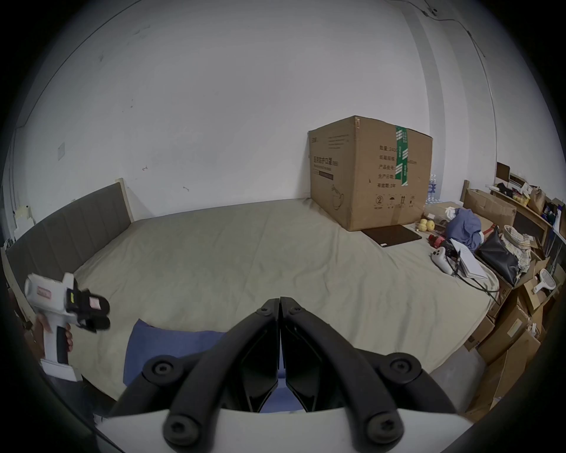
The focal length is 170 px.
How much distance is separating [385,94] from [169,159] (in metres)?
1.828

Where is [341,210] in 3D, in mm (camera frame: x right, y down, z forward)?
(284, -82, 786)

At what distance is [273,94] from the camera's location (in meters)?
0.919

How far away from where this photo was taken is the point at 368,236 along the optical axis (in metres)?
0.663

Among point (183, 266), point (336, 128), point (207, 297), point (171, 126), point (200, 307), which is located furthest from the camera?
point (171, 126)

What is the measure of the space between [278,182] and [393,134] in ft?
2.711

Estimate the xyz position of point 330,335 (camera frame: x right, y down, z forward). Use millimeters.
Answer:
(21, 48, 63)

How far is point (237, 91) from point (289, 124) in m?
0.440

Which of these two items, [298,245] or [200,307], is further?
[298,245]

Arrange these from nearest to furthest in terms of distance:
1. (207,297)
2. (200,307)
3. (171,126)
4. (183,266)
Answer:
(200,307) → (207,297) → (183,266) → (171,126)

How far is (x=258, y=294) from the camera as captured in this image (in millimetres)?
418

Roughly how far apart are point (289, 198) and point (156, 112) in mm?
1234

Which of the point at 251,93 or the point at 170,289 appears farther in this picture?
the point at 251,93

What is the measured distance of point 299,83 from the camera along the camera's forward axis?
898 millimetres

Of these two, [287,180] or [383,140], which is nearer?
[383,140]

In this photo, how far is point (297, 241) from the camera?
0.663m

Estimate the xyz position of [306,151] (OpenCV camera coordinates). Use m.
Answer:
(0.171, -0.548, 1.130)

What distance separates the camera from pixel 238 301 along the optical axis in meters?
0.395

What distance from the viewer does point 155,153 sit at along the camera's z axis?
0.927 metres

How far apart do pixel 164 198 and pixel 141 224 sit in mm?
273

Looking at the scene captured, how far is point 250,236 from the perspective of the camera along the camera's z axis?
717 millimetres

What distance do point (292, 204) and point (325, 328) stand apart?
1.055 metres

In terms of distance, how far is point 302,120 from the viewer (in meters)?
1.028
